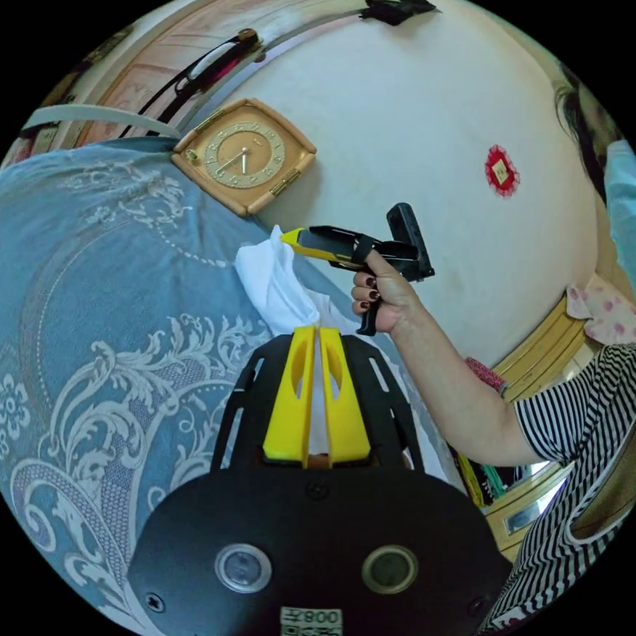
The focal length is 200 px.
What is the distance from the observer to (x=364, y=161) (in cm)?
57.1

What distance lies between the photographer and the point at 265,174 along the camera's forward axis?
1.663ft

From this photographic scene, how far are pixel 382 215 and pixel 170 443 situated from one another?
2.617 feet

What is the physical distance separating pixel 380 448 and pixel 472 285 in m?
1.107

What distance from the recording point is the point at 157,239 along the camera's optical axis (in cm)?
20.7

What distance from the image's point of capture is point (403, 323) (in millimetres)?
230

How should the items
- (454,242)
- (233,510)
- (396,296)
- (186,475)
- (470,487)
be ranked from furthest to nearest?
(454,242) > (470,487) > (396,296) > (186,475) > (233,510)

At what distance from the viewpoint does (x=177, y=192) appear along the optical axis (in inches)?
12.58

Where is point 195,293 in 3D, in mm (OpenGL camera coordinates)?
(-139, 30, -209)

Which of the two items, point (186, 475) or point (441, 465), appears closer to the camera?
point (186, 475)

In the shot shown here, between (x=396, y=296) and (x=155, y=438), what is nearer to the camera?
(x=155, y=438)

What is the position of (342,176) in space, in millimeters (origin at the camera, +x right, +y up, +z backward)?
(81, 475, -593)

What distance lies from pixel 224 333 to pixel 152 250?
0.141 meters

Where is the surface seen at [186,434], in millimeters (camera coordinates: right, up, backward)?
(-91, -78, -109)

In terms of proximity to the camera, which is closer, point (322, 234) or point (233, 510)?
point (233, 510)

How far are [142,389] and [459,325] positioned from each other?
1267mm

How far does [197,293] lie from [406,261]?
252mm

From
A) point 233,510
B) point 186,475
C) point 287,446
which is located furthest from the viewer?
point 186,475

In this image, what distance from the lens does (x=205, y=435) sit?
0.118 metres

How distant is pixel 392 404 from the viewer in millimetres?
74

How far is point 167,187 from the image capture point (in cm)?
30.2

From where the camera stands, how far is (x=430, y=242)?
0.725 metres

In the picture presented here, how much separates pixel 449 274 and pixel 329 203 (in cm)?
60.4
